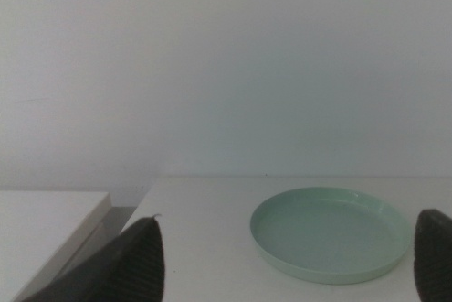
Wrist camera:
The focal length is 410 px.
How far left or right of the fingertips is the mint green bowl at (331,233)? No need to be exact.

6 cm right

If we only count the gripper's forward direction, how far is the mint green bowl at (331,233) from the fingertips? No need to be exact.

33 cm

